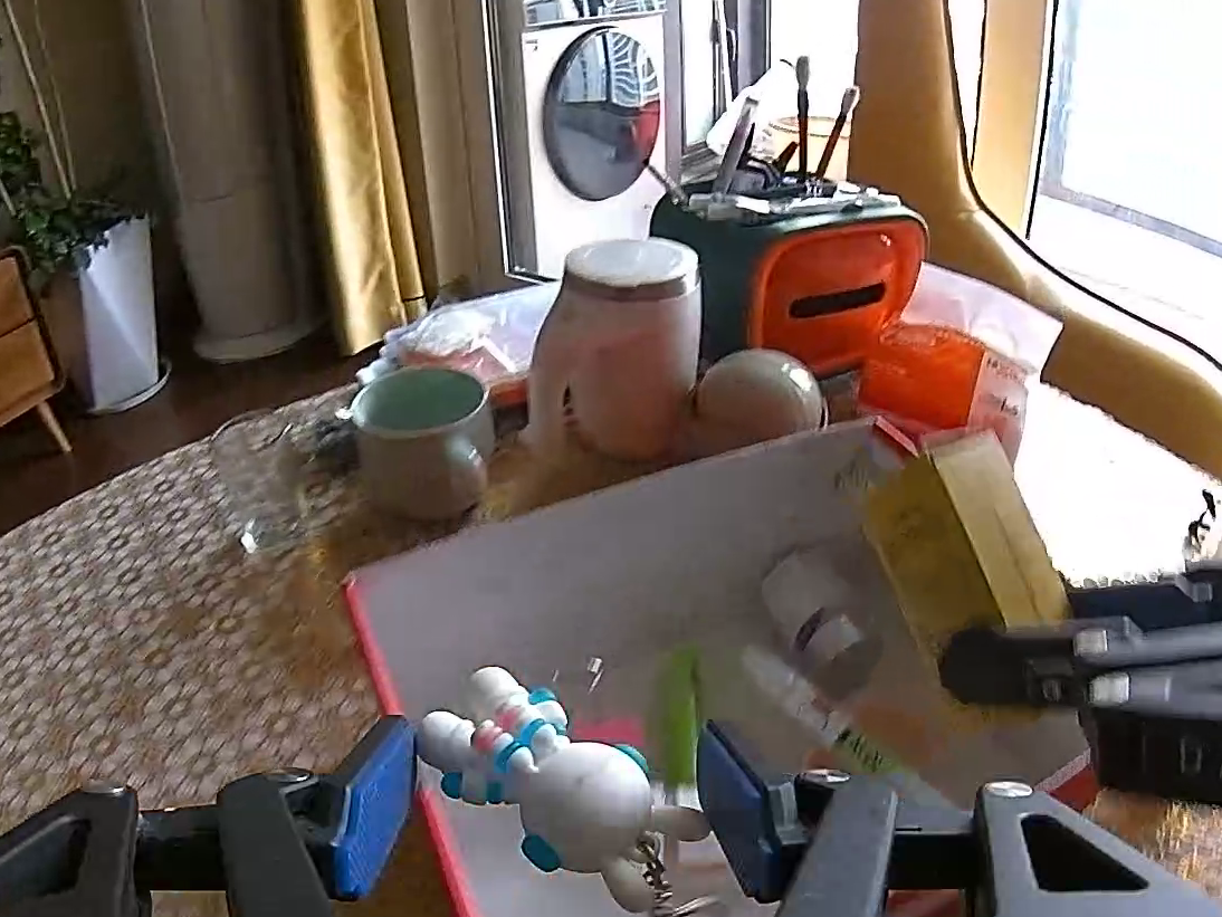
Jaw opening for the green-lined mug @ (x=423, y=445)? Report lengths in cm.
That'd be about 8.6 centimeters.
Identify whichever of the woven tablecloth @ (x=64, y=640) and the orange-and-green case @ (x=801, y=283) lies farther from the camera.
The orange-and-green case sits farther back.
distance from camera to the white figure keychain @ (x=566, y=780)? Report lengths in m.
Its depth is about 0.138 meters.
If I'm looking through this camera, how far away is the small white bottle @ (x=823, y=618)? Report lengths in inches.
Roughly 15.7 inches from the viewpoint.
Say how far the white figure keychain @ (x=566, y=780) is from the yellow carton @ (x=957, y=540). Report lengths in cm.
I'd say 11.6 centimeters.
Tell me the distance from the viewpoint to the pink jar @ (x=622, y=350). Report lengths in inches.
That's 20.2 inches.
